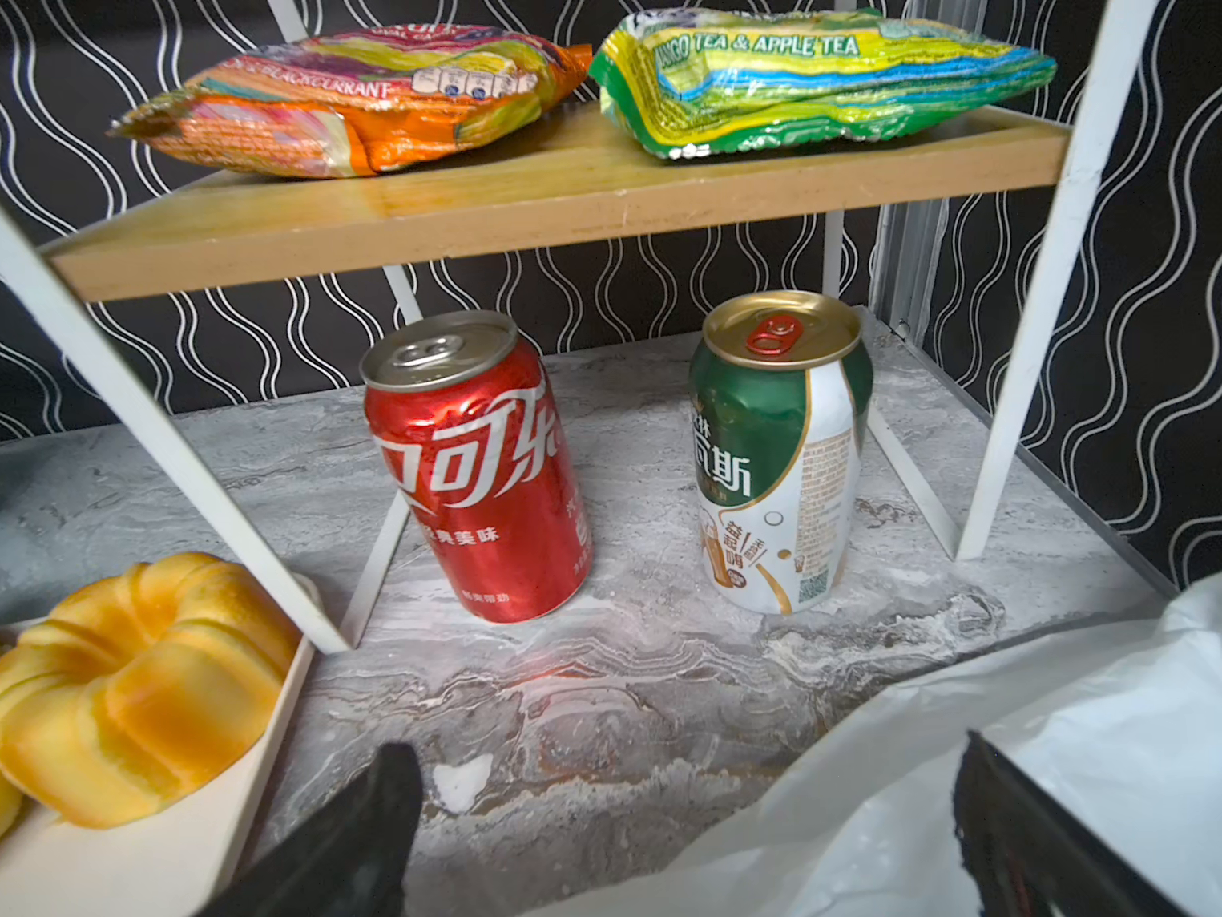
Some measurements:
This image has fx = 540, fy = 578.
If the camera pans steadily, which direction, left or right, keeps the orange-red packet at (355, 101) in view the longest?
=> left
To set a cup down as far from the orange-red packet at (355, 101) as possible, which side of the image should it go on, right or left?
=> right
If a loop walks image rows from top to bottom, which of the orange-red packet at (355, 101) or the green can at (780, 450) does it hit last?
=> the green can
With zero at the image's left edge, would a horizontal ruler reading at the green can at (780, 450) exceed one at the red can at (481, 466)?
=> yes
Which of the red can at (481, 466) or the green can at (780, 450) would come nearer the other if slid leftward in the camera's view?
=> the green can
